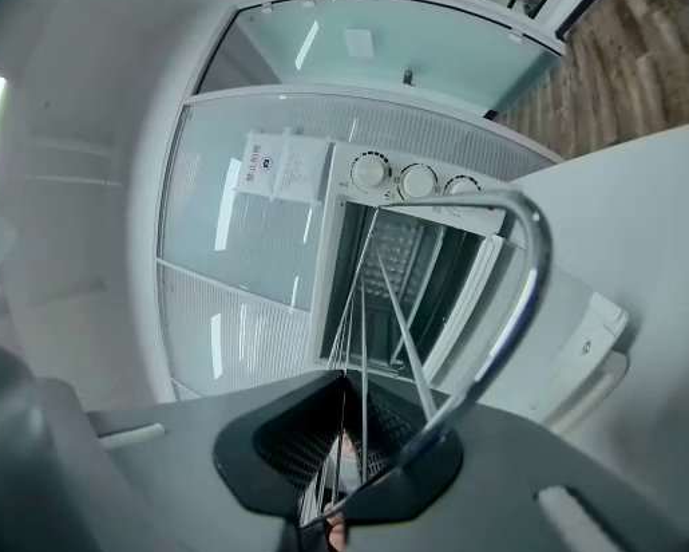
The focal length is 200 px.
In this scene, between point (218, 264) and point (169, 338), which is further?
point (169, 338)

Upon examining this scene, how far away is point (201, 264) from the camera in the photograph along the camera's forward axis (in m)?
1.05

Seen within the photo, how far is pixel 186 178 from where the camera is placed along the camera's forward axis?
0.96 meters

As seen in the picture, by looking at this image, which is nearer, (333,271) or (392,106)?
(333,271)

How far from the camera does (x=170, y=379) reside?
1358 mm

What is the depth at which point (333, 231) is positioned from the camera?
28.2 centimetres

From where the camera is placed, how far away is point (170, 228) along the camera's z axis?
1.05 metres

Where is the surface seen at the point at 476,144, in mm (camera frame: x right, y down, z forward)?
(577, -578, 694)

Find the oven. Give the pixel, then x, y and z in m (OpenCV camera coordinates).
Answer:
(416, 182), at (0.085, -0.109, 0.217)

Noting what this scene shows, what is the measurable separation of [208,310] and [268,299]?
0.46m

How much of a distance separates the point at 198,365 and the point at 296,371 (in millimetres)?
818

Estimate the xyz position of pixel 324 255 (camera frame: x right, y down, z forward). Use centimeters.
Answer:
(-3.0, -3.1, 29.6)

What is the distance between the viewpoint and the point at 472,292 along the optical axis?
0.847 feet

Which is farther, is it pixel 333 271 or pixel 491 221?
pixel 333 271

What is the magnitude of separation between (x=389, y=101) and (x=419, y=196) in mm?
840

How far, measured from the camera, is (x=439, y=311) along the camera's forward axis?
361mm

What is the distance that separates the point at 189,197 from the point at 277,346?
1.01 m

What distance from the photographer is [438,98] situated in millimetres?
1194
